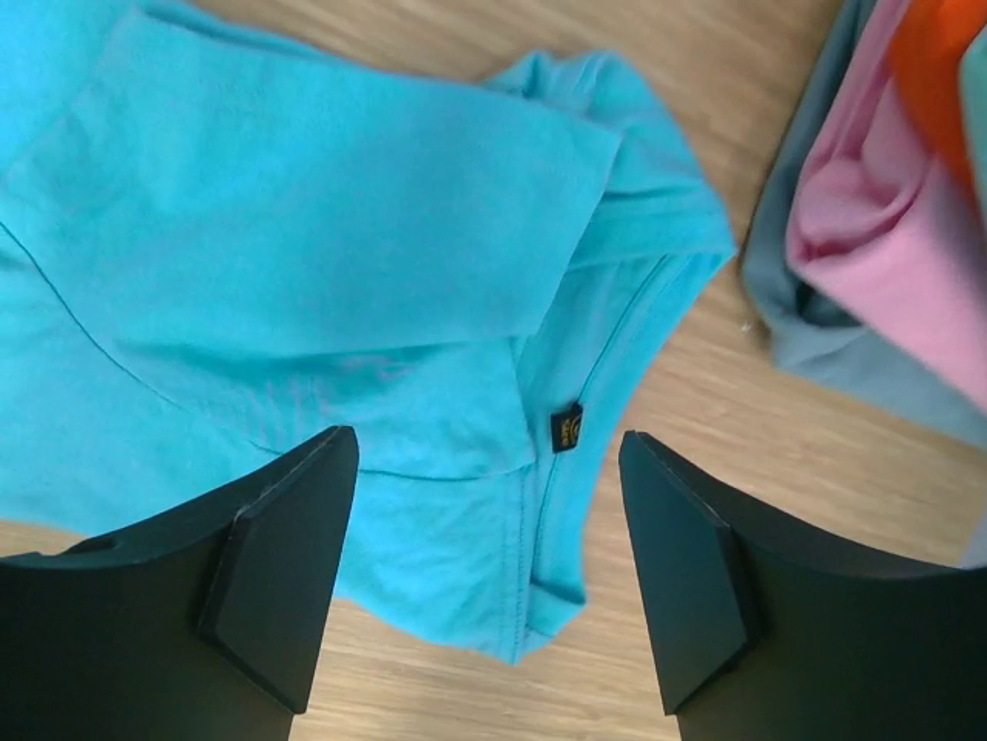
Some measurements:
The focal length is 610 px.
- From the point of view of a person staring straight into this camera, is the turquoise cloth seen at (269, 240) toward their right or left?
- right
- Would a gripper starting at the left edge of the image have more or less risk of hitting the turquoise cloth seen at (269, 240) than one at the right edge?
- more
